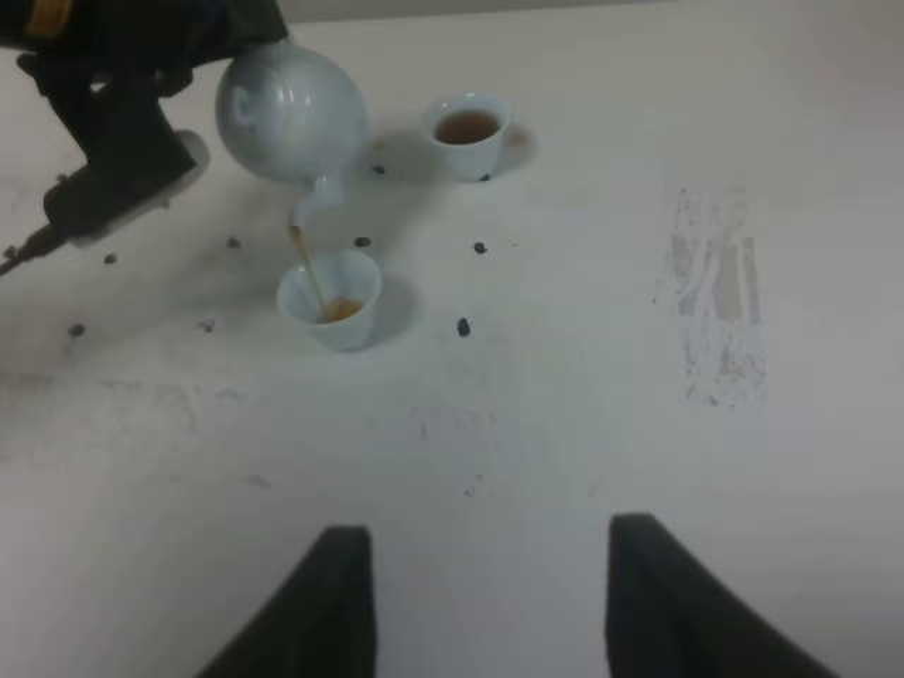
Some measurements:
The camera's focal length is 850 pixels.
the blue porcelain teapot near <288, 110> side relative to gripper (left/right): left
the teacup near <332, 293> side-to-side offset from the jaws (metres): 0.071 to the left
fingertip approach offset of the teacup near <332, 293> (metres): 0.366
